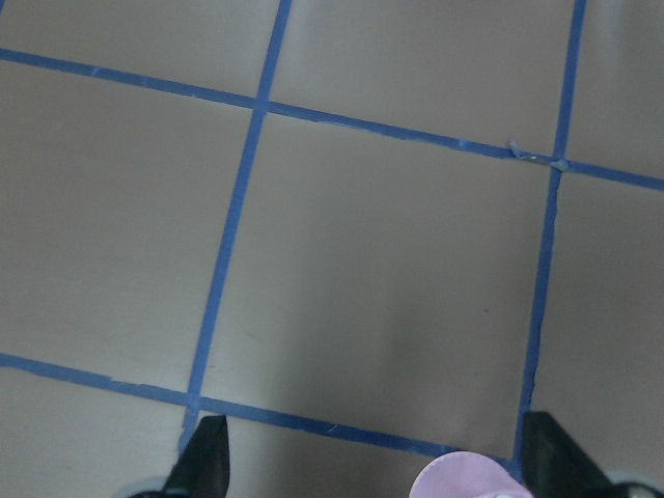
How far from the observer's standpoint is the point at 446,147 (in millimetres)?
392

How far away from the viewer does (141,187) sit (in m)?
0.383

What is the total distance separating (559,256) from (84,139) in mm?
391

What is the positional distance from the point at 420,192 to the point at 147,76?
0.802 ft

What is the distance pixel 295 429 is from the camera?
355mm

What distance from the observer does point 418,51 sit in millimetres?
405

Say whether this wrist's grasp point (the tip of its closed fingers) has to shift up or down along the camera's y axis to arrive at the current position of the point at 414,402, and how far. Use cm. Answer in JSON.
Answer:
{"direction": "down", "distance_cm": 5.5}

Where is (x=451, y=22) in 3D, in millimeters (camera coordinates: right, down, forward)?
(100, -195, 410)

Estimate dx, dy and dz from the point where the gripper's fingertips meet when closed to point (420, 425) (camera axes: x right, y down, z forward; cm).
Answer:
(5.1, 7.2, 19.6)

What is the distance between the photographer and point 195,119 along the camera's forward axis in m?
0.393

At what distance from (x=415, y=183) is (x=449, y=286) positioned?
0.285ft

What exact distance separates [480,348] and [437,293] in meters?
0.052

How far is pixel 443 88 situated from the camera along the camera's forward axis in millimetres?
400

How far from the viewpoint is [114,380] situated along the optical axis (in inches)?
14.15

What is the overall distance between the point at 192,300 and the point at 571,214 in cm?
30.6

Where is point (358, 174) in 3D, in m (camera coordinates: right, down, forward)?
(0.019, -0.061, 0.387)

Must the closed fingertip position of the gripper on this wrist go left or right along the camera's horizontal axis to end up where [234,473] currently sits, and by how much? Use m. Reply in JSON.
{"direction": "left", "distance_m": 0.085}

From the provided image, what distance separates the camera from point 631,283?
376 mm

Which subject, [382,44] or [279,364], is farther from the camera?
[382,44]

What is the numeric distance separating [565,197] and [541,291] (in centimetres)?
7.9

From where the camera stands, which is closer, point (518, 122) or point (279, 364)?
point (279, 364)

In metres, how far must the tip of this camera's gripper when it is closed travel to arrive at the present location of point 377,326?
0.209

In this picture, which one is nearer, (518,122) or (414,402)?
(414,402)

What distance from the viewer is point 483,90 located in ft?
1.313

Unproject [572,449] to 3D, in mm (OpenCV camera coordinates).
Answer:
(59, 50, 120)
